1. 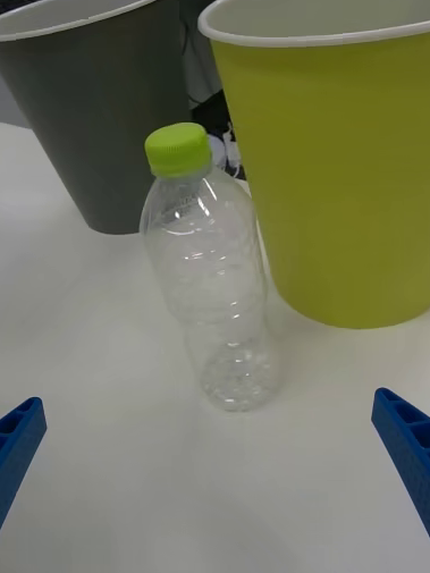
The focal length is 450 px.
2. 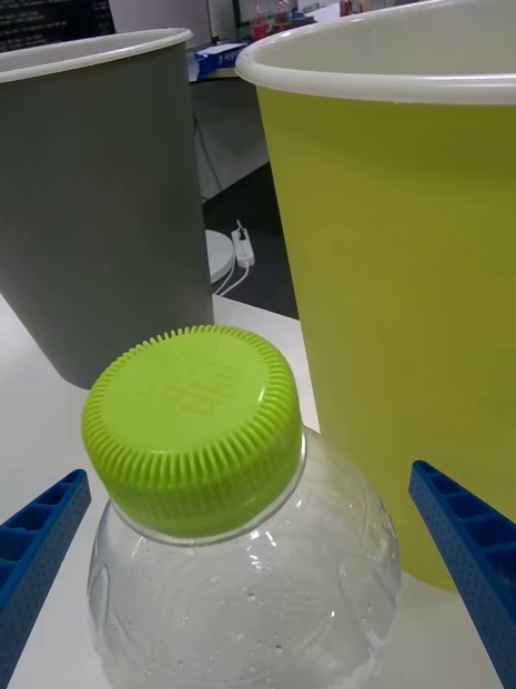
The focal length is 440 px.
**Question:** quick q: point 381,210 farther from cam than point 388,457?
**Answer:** no

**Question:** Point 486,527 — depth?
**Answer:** ~11.2 centimeters

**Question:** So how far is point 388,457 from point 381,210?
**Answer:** ~10.2 centimeters

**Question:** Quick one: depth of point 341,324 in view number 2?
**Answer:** ~14.2 centimeters

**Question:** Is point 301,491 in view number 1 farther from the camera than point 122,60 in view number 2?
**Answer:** yes

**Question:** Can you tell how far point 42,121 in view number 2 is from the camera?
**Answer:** ~21.8 centimeters

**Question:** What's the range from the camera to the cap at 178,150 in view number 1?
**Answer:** ~20.7 centimeters

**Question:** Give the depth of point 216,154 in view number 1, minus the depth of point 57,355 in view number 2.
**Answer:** 177.7 centimeters

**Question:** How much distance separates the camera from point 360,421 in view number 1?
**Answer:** ~30.8 centimeters

